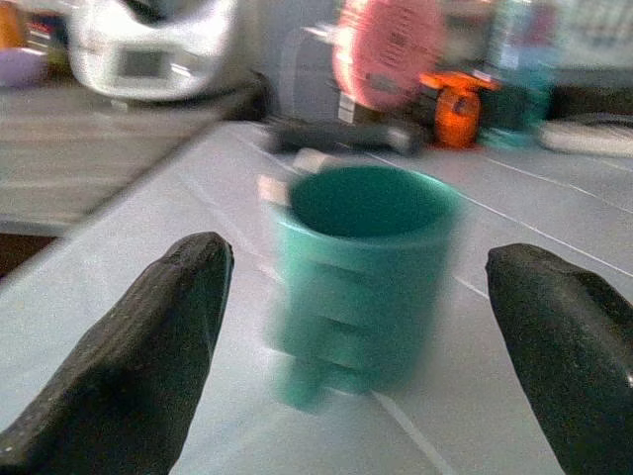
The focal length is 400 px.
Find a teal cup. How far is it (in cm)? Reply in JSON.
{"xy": [366, 267], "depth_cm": 14.1}
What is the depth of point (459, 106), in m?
0.478
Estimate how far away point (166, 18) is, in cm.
69.3
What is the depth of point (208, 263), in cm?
8.2
